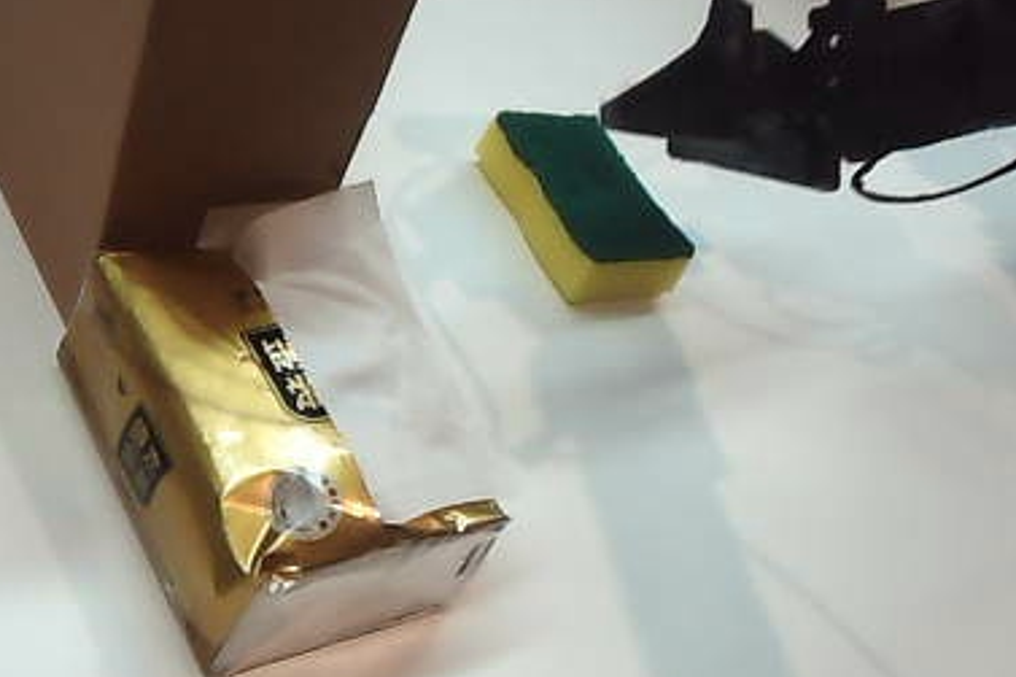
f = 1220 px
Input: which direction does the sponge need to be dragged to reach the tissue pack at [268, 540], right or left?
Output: Left
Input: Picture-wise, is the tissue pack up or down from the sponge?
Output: Down
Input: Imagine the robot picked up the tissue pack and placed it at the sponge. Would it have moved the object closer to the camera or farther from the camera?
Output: Farther
